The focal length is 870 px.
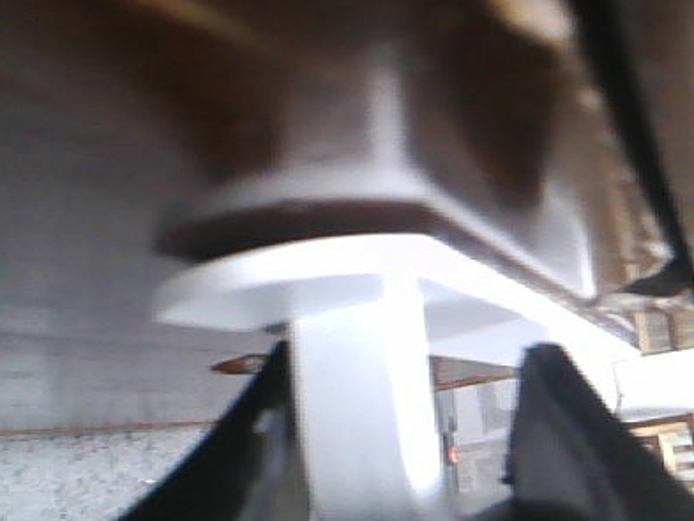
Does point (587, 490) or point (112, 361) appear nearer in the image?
point (587, 490)

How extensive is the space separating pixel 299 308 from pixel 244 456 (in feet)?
0.052

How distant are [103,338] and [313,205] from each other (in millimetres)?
65

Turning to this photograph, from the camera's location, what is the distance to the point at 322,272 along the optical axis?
0.085 metres

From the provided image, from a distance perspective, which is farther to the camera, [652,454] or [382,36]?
[652,454]

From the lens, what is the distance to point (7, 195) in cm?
7.1

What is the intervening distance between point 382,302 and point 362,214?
0.014 m

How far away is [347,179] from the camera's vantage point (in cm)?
7.6

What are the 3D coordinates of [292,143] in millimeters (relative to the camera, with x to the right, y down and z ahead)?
(-4, -9, 67)

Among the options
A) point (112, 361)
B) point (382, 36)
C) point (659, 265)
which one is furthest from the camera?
point (112, 361)

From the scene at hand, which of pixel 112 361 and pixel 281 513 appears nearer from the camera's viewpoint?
pixel 281 513

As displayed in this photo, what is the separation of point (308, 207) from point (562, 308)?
0.295 feet

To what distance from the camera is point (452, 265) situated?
0.097 metres

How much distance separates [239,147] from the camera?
67 millimetres

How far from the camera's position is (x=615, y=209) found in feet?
0.325

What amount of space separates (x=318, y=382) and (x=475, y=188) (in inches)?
1.18

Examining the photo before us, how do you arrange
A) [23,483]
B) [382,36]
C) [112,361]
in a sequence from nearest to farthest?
[382,36] → [112,361] → [23,483]

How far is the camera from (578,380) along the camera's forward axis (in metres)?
0.104

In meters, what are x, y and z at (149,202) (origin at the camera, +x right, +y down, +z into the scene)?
(-0.017, -0.005, 0.076)

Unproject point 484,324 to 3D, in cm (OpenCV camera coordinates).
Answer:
(2.1, 1.0, 13.1)

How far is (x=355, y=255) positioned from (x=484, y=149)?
0.062 feet

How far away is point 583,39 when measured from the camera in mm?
56

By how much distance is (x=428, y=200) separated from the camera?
85mm
